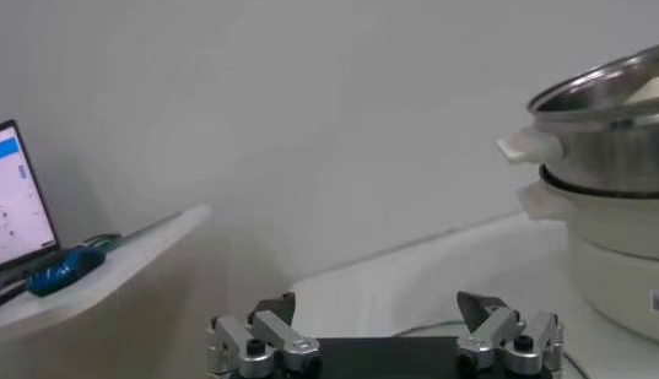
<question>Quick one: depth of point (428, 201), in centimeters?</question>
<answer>71.3 centimeters</answer>
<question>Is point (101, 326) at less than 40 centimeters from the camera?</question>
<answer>no</answer>
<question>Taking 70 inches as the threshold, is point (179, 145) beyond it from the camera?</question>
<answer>no</answer>
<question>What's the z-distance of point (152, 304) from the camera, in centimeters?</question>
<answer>84.1 centimeters</answer>
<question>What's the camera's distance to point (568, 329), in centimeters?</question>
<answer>38.3 centimeters</answer>
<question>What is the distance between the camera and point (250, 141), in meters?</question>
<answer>0.730 meters</answer>
